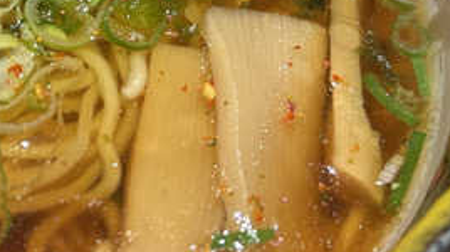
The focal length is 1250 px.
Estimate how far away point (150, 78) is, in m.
0.277
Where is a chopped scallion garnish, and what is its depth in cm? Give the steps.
Position in the image: (405, 170)
Edge pixels: (390, 212), (420, 130)
Span in the image = sqrt((420 - 390)^2 + (212 - 130)^2) = 87 px
Actual span ≈ 1.8 cm
Depth = focal length * actual span / span in the image = 1250 * 1.8 / 87 = 25.9 cm
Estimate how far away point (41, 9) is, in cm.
28.4
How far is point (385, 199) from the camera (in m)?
0.253
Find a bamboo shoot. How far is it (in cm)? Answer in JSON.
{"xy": [167, 197], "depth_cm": 26.0}
